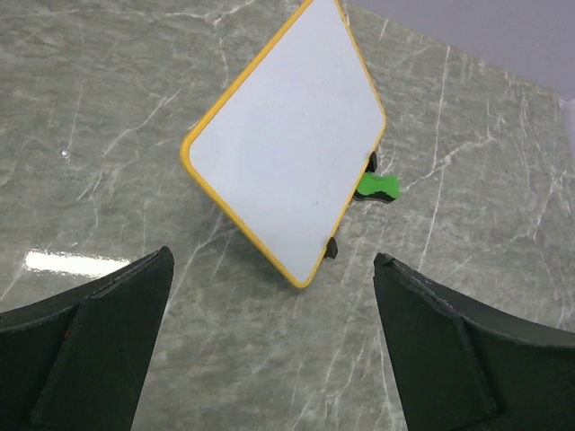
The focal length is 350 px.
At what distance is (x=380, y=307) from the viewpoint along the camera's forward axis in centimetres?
14.4

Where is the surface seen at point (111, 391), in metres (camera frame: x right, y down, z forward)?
(-0.050, 0.050, 0.100)

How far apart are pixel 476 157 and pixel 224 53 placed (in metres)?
0.468

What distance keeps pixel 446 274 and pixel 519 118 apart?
0.430 meters

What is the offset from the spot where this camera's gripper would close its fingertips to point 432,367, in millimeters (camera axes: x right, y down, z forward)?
(44, 22, -58)

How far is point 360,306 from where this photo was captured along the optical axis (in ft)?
1.472

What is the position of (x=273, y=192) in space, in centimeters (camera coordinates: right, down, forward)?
(-1.3, -2.5, 35.1)

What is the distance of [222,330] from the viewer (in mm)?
377

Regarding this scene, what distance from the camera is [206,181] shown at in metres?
0.291

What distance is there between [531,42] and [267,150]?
2.225 feet

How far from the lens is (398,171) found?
54.4cm

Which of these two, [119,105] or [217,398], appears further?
[119,105]

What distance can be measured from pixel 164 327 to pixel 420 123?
1.667 ft

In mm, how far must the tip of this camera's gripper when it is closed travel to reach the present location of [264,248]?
197

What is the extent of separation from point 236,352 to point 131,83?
0.338 meters

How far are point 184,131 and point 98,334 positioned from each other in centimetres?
37.2

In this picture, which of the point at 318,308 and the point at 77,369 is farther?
the point at 318,308

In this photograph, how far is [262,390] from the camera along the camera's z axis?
375 millimetres

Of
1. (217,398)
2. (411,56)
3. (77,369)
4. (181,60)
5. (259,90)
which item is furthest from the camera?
(411,56)

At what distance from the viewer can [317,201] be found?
405 mm

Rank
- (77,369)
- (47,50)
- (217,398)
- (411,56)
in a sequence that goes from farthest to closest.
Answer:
(411,56), (47,50), (217,398), (77,369)

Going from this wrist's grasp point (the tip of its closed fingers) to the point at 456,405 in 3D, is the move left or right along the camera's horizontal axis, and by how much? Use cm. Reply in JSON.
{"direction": "right", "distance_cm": 4.4}

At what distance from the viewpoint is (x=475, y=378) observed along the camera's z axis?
0.070 metres

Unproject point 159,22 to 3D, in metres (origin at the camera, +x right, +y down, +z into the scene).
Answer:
(-0.169, -0.260, 0.464)

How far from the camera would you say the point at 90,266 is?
0.349m

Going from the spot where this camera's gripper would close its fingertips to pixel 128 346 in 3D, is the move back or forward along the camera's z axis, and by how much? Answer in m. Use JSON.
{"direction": "back", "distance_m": 0.040}

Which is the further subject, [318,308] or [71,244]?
[318,308]
